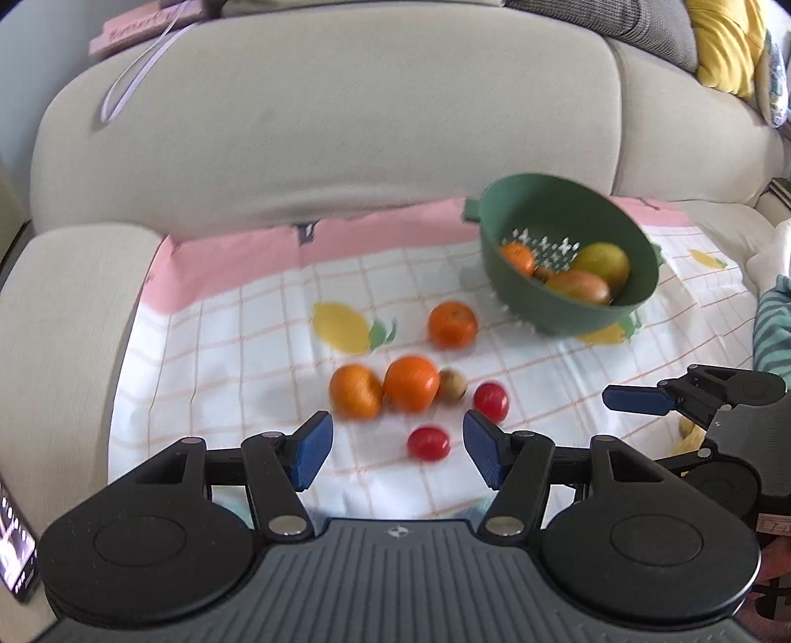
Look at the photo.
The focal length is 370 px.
[request] To slide the green colander @ (553,215) toward the centre of the photo, which side of it should you push on, left or right?
[reply] Right
[request] Which way, right or left in the image, would the orange @ (410,378) be shoved if the green colander @ (553,215) were pushed straight into it?
[reply] Left
